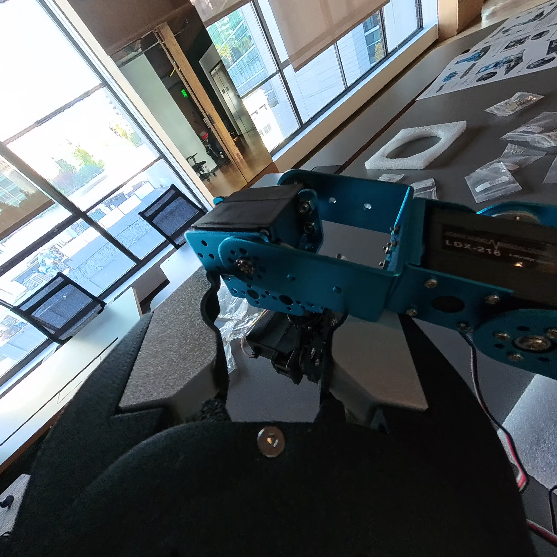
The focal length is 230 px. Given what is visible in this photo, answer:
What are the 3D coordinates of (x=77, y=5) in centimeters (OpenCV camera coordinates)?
(-169.6, -229.9, 196.7)

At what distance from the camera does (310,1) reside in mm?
3202

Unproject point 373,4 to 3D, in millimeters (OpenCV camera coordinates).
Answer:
(1505, -4346, 3702)

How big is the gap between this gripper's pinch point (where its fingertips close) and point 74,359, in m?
1.857

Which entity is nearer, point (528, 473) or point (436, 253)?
point (436, 253)

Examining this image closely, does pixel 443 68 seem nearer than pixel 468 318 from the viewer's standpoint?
No

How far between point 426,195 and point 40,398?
1.989 meters

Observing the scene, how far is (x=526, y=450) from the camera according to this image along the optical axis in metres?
0.139

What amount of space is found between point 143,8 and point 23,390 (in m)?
3.339

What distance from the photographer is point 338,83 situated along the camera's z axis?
13.077 feet

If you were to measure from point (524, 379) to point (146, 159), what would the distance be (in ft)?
11.801

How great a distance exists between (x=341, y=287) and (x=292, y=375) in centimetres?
8.9

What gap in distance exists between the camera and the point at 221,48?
117.30 inches

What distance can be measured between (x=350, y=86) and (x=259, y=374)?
17.544 ft

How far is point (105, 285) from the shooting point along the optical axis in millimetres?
3032

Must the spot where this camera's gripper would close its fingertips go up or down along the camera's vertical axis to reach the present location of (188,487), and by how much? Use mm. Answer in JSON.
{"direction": "down", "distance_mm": 54}

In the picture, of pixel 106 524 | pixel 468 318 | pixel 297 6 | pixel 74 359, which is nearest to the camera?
pixel 106 524

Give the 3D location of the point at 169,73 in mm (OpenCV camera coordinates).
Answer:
(-1131, -2124, 2425)

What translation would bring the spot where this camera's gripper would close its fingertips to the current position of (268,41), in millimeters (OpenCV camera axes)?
(-133, -3241, 3063)

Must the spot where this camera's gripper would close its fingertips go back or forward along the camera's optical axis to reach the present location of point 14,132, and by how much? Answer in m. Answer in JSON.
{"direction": "forward", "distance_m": 2.077}

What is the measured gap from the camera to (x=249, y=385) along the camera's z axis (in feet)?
0.863

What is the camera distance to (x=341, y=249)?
34.2 centimetres

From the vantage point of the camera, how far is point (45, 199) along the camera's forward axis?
8.107 feet

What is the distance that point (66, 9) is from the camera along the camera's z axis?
191.7cm

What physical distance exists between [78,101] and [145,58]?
2.750 ft

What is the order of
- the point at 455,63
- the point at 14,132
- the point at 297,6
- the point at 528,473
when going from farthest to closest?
the point at 297,6
the point at 14,132
the point at 455,63
the point at 528,473
